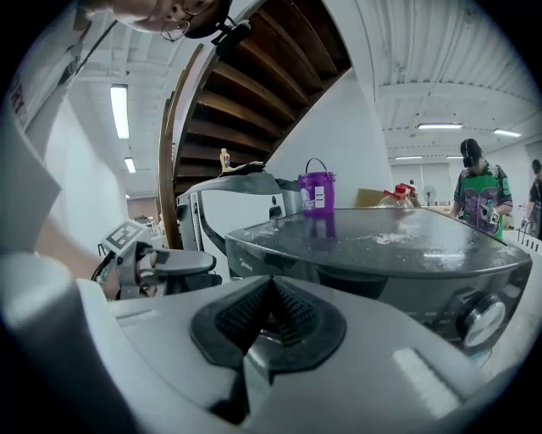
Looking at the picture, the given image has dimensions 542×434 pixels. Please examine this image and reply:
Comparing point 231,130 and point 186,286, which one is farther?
point 231,130

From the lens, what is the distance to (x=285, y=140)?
1615 mm

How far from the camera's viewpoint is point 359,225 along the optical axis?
0.906 feet

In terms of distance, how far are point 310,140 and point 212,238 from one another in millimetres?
1539

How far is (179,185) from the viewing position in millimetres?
1368

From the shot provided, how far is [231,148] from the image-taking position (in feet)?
4.870

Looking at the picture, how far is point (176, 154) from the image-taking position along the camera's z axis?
1.014 metres

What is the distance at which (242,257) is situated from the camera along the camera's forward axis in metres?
0.257

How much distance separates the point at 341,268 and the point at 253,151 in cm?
184.6

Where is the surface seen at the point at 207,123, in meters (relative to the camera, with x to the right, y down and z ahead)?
(-0.635, -0.876, 1.013)

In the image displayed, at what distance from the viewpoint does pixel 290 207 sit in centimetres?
116.7

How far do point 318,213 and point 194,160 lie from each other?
148.4 centimetres

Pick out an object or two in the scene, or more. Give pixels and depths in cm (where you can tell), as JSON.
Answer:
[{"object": "purple tub", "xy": [315, 194], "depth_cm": 48.8}, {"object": "lid", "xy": [381, 242], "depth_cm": 16.5}, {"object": "knob", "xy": [483, 321]}]

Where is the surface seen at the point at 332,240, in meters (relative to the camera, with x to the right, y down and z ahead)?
(0.102, 0.046, 0.210)

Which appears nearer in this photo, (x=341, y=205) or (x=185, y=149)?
(x=185, y=149)

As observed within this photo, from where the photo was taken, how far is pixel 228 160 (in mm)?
801

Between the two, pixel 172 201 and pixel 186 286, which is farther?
pixel 172 201

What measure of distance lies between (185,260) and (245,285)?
0.367 ft
